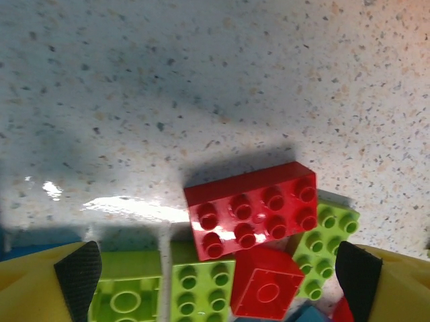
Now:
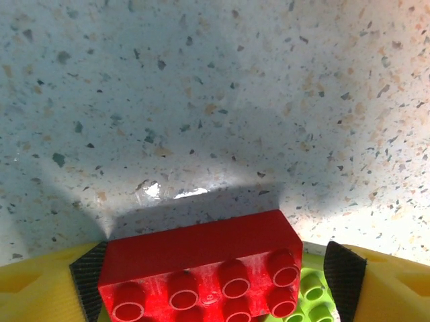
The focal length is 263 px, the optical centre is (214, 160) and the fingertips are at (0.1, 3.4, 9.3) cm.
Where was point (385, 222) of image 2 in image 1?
[373, 173]
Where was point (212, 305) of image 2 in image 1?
[259, 224]
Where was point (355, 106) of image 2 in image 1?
[341, 86]
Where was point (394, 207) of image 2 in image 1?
[378, 161]
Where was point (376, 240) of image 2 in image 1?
[369, 188]
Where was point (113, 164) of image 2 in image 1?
[192, 129]
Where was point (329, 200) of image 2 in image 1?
[332, 155]
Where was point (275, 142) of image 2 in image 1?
[293, 112]
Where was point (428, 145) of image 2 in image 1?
[394, 113]
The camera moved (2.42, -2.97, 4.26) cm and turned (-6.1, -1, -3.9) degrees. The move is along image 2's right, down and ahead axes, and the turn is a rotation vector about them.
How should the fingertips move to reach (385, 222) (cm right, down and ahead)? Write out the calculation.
Match in image 1: (373, 173)
Lens distortion: small
With the camera's turn undone = (373, 173) rotated by (6.1, 1, 3.9) degrees = (379, 156)
Shift in y = 156 − 222 = -66 px
Pixels from centre = 156 − 160 = -4 px
Depth = (focal length × move down − pixels from centre × move ahead) ÷ shift = (263 × (-2.97) − (-4) × 4.26) ÷ (-66) = (-781.11 − (-17.04)) ÷ (-66) = -764.07 ÷ (-66) = 11.6 cm
Right of the camera = (x − centre x) × depth ÷ focal length = (385 − 214) × 11.6 ÷ 263 = 7.5 cm
Down from the camera = (y − centre y) × depth ÷ focal length = (222 − 160) × 11.6 ÷ 263 = 2.7 cm
From the fingertips = (right, down, depth) − fingertips = (7.5, 2.7, 11.6) − (0.1, 3.4, 9.3) = (7.4, -0.7, 2.3) cm
Between the fingers? no
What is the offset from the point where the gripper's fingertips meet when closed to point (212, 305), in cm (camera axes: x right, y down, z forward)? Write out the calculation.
Match in image 1: (259, 224)
Lens distortion: small
With the camera's turn undone = (259, 224) rotated by (6.1, 1, 3.9) degrees = (259, 198)
Shift in y = 198 − 305 = -107 px
Pixels from centre = 198 − 160 = 38 px
Depth = (focal length × move down − pixels from centre × move ahead) ÷ shift = (263 × (-2.97) − 38 × 4.26) ÷ (-107) = (-781.11 − 161.88) ÷ (-107) = -942.99 ÷ (-107) = 8.8 cm
Right of the camera = (x − centre x) × depth ÷ focal length = (212 − 214) × 8.8 ÷ 263 = -0.1 cm
Down from the camera = (y − centre y) × depth ÷ focal length = (305 − 160) × 8.8 ÷ 263 = 4.9 cm
From the fingertips = (right, down, depth) − fingertips = (-0.1, 4.9, 8.8) − (0.1, 3.4, 9.3) = (-0.2, 1.5, -0.5) cm
Between the fingers? maybe
